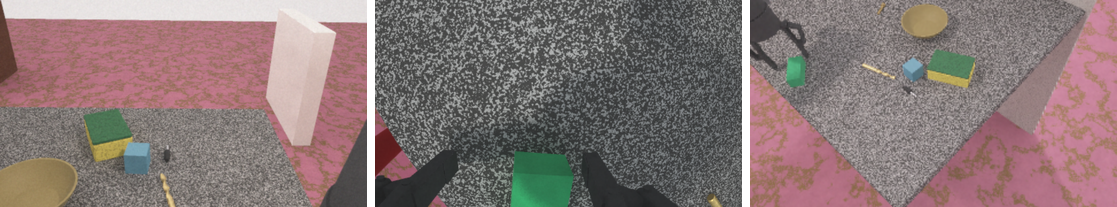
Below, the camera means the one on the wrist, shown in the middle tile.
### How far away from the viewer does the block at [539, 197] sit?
13.0 cm from the camera.

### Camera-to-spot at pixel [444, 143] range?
Somewhere near 14.2 cm.

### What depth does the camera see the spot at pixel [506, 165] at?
15.2 cm from the camera.

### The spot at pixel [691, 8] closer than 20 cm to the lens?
yes

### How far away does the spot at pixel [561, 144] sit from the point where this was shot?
It's roughly 15.4 cm from the lens.

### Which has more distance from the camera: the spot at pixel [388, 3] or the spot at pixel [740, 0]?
The spot at pixel [740, 0] is further away.

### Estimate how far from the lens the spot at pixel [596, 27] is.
Estimated at 14.0 cm.

